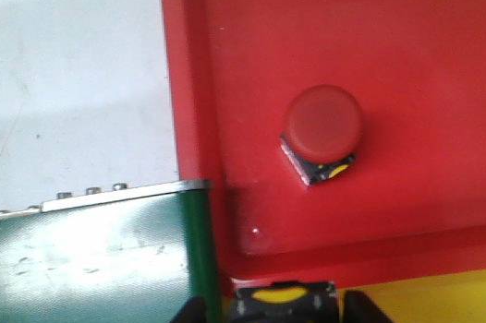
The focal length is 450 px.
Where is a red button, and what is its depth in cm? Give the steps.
Pixel: (322, 133)
Opposite edges: (285, 124), (362, 124)
Span in the image = 362 - 285 = 77 px
Physical span ≈ 3.7 cm
Distance from the camera = focal length * physical span / span in the image = 450 * 3.7 / 77 = 21.6 cm
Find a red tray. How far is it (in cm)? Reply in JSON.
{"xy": [455, 185], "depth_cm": 29.0}
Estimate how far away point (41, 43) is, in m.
0.302
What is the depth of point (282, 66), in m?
0.299
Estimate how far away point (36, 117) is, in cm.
29.8
